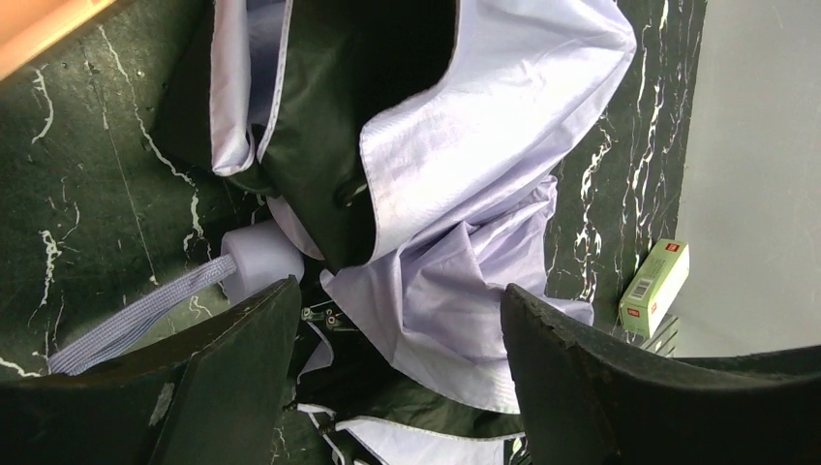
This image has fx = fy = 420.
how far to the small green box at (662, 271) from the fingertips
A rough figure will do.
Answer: about 45 centimetres
